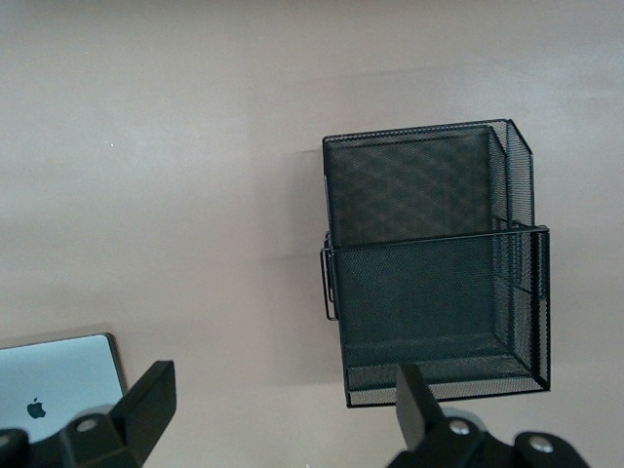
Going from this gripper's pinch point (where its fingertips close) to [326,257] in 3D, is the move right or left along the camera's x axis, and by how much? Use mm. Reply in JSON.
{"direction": "right", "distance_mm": 25}

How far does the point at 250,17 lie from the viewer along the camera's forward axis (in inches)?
20.99

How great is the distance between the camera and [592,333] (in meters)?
0.591

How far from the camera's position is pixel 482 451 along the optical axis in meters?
0.098

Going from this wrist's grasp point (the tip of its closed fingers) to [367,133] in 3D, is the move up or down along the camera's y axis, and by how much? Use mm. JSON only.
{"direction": "up", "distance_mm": 203}

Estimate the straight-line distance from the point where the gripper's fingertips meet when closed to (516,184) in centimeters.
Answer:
42.8

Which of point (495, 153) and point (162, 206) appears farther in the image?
point (162, 206)

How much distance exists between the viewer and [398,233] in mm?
575

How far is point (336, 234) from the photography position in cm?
57.6

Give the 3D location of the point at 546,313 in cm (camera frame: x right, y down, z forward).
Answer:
(27.4, 9.2, 44.1)

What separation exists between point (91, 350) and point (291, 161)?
447 mm

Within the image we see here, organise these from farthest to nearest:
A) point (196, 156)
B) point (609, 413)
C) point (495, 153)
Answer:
point (609, 413)
point (196, 156)
point (495, 153)

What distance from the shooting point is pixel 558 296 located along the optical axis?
58.4 centimetres

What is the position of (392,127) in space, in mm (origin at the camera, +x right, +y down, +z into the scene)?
(114, -159, 552)

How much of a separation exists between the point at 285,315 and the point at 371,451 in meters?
0.281

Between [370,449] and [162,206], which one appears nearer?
[162,206]

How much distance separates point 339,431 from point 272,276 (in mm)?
289

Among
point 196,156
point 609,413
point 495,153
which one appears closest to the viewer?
point 495,153

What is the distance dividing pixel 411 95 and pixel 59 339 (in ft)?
2.218

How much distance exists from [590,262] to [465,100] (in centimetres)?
31.5

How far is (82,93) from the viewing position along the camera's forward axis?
1.821 feet

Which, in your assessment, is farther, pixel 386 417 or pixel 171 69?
pixel 386 417

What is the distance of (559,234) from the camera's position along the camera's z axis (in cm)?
56.9

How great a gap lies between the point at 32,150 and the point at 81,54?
0.539ft

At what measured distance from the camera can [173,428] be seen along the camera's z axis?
0.638 meters

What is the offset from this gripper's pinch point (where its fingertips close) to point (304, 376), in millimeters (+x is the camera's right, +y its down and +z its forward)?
(-5, 171, 452)

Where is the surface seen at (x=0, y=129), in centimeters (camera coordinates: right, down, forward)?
(-47.5, -16.1, 56.6)
